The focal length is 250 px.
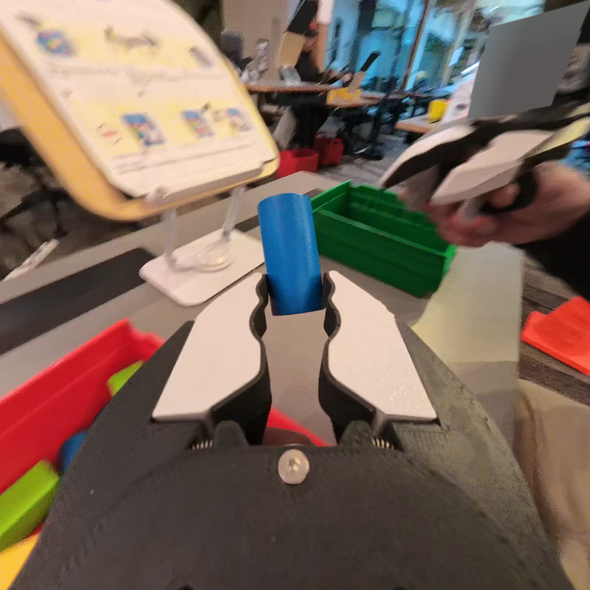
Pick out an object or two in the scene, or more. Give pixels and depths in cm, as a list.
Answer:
- blue wooden cylinder (289, 255): 12.4 cm
- green bin (379, 239): 44.0 cm
- red bin (48, 395): 21.4 cm
- tilted board (127, 105): 32.2 cm

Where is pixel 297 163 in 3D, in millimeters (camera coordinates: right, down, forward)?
(32, -1433, 2694)

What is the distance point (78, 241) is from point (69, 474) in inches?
89.16

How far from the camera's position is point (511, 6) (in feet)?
15.075

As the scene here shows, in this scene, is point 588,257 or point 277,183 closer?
point 588,257

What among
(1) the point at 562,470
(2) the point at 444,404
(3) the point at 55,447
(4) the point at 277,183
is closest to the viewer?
(2) the point at 444,404

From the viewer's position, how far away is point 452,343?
39.1 centimetres

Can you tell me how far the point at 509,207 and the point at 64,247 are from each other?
2.285 metres

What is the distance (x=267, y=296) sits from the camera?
4.91 inches

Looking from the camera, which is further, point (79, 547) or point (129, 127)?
point (129, 127)

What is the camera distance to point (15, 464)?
207 millimetres

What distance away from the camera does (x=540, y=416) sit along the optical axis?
0.344 m

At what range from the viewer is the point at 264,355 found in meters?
0.078

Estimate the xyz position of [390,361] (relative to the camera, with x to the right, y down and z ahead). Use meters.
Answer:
(0.029, 0.020, 0.076)

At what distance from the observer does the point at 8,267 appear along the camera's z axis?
1490 millimetres

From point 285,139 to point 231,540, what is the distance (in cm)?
405.5

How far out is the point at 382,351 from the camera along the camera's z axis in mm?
80

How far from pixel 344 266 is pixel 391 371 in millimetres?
468
